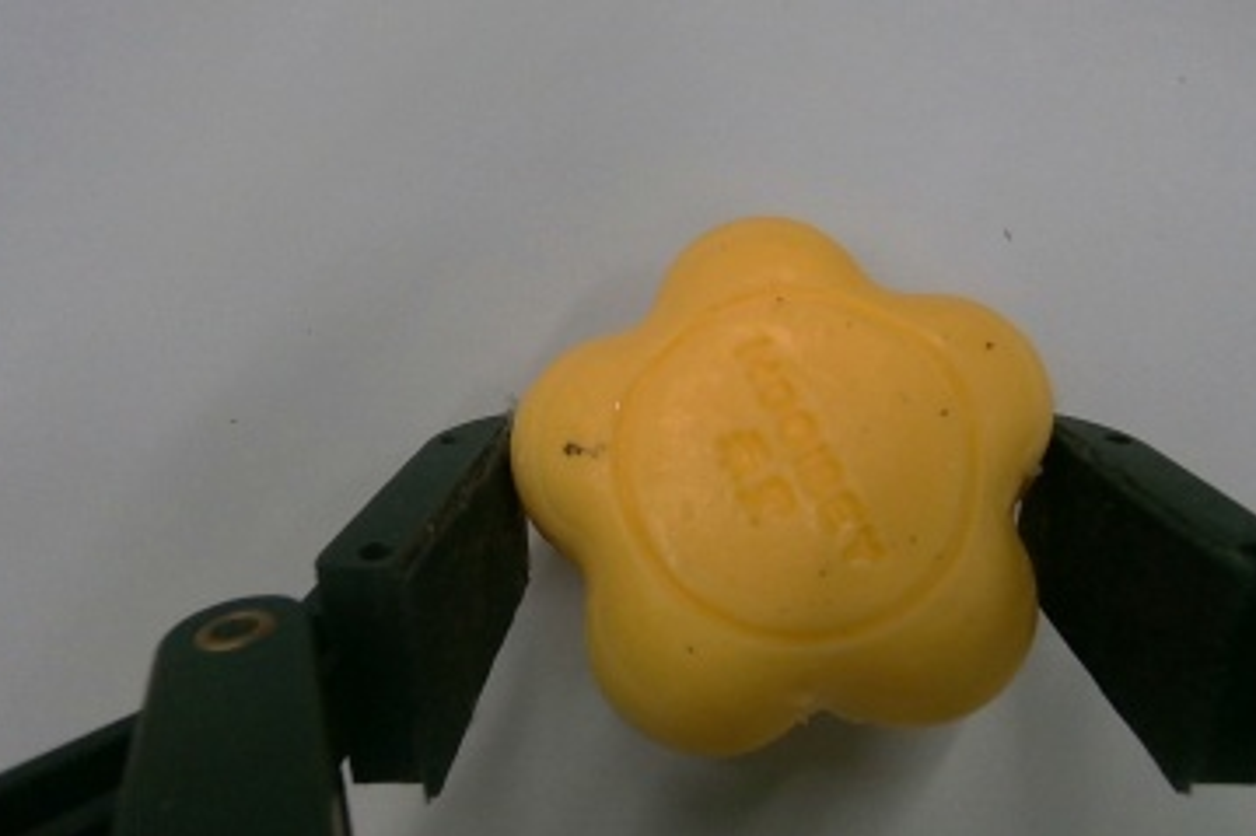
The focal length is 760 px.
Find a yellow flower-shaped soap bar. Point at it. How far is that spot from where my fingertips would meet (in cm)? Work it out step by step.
Where the fingertips would meet: at (757, 470), depth ~ 11.4 cm
Yellow flower-shaped soap bar: at (778, 445), depth ~ 8.4 cm
Forward = object depth - fingertip depth = 8.4 - 11.4 = -3.0 cm
Right of the fingertips ~ 0.0 cm
Down from the fingertips ~ -0.5 cm
Distance = sqrt(forward**2 + right**2 + down**2) = sqrt((-3.0)**2 + 0.0**2 + (-0.5)**2) = 3.0 cm
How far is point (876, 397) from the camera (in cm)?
7.5
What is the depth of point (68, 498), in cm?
12.1
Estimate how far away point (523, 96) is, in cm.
13.7
